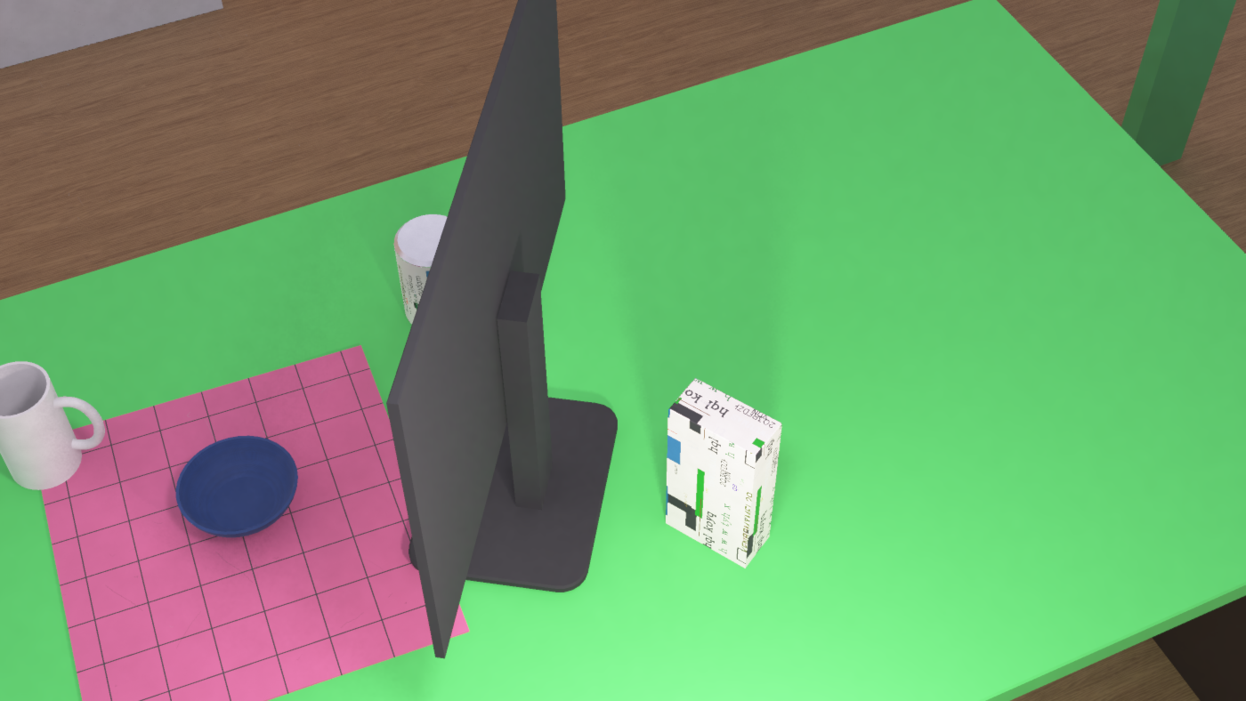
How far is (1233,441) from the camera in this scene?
1583 millimetres

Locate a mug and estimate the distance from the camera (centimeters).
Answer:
(41,429), 149.6 centimeters

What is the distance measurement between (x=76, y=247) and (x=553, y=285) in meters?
1.558

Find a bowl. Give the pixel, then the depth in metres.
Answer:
(237, 486), 1.549 metres

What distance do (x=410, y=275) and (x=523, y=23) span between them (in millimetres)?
399

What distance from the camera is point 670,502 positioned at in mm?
1493

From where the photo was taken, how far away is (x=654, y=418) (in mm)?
1607

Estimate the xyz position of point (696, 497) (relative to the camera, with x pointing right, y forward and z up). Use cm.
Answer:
(6.7, 146.0, -13.4)

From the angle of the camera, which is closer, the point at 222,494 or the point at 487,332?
the point at 487,332

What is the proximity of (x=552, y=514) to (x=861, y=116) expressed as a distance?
0.674 m

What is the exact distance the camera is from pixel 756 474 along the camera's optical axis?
138.3 centimetres

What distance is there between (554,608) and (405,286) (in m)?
0.384

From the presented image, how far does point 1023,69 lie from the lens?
195.1cm

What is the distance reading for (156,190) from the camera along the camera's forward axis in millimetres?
3062

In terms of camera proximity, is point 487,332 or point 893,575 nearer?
point 487,332

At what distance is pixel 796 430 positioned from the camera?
159.6 cm

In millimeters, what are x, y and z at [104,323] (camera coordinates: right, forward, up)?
(-548, 1694, 29)

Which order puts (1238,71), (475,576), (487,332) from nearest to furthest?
(487,332), (475,576), (1238,71)

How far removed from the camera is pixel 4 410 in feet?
5.051
